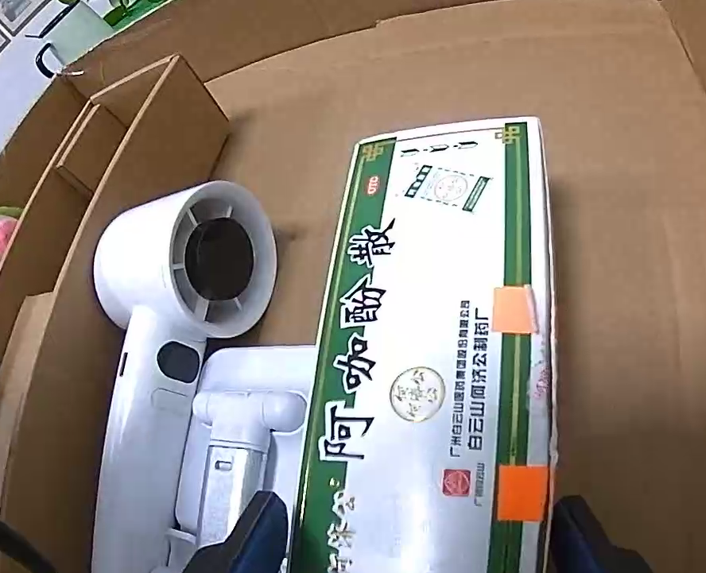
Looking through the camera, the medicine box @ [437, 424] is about 4 in away.
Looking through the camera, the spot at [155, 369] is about 6 in away.
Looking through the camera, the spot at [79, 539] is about 6 in away.
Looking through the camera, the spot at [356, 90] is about 10 in away.
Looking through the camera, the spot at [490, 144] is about 5 in away.
